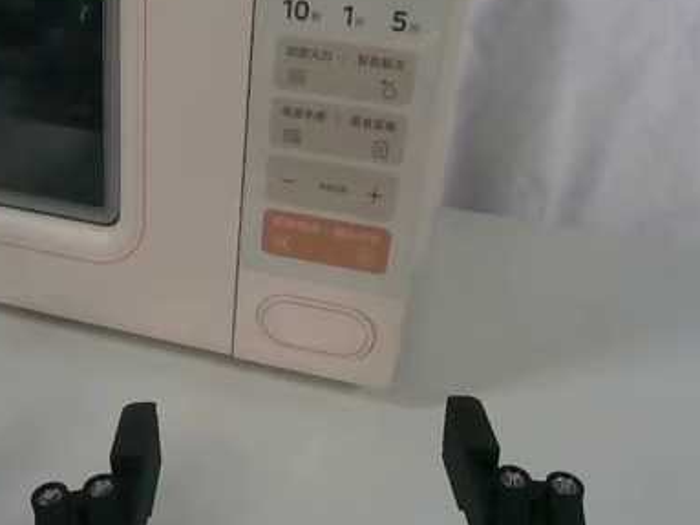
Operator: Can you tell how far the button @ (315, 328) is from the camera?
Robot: 0.351 m
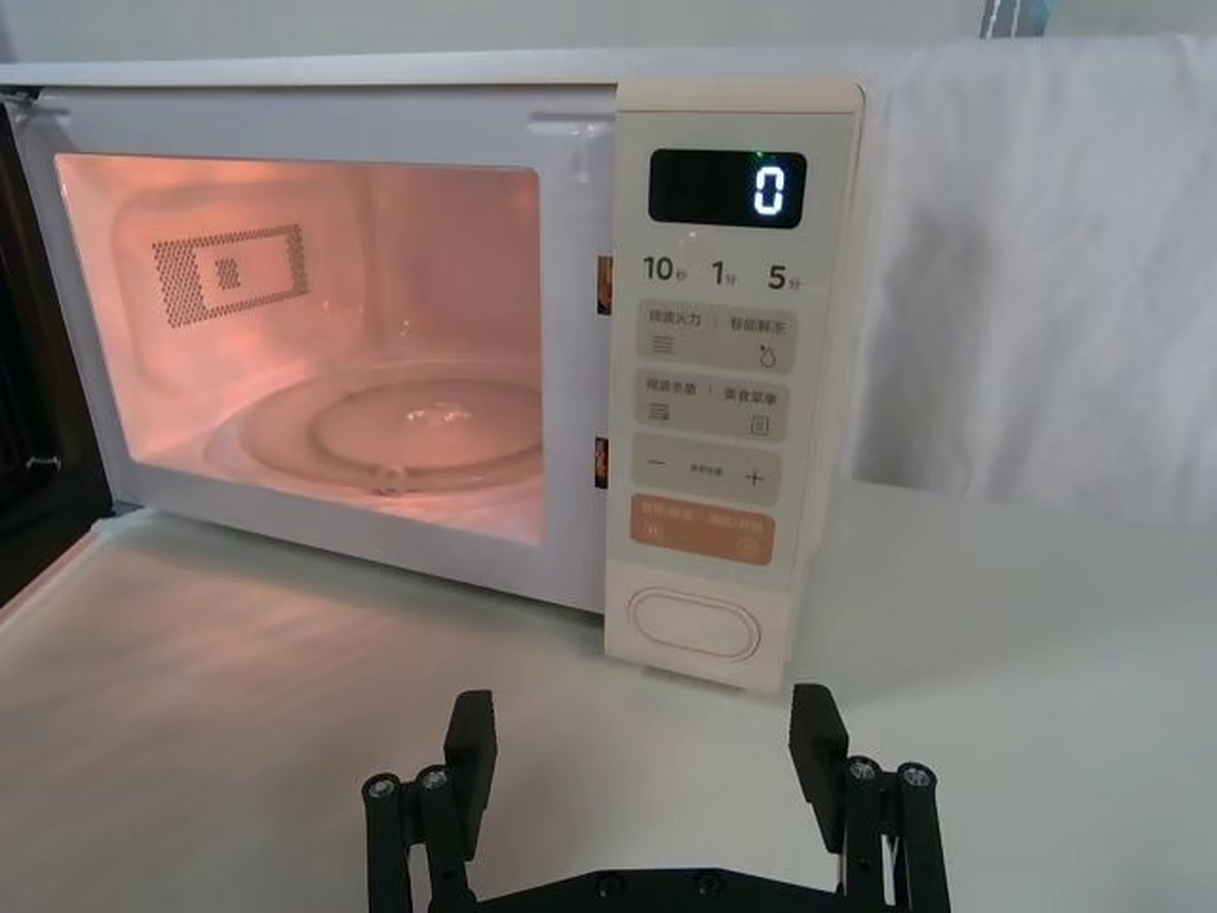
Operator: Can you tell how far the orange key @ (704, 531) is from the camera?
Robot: 0.306 m
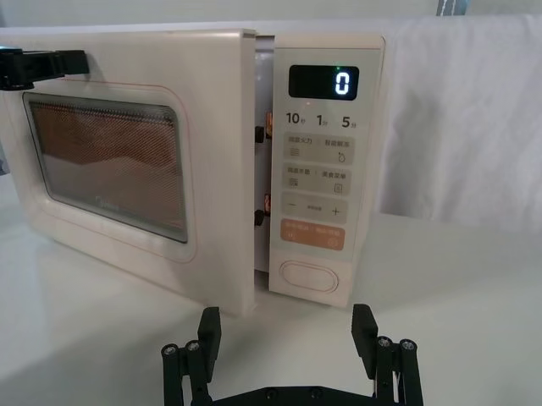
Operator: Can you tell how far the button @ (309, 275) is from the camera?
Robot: 0.324 m
